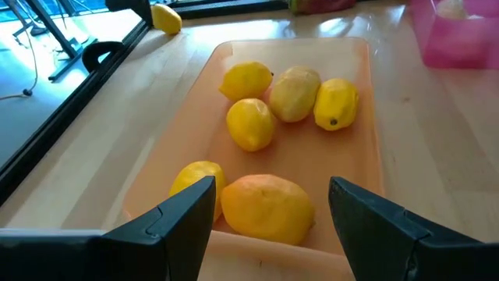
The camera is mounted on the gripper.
> For a straight-on approach to the lemon @ column 337, row 102, what lateral and vertical repositioning does the gripper need first? No need to be exact.
0.08 m to the right; 0.01 m up
> What is the distance between the camera and the lemon @ column 337, row 102? No need to be exact.
about 0.26 m
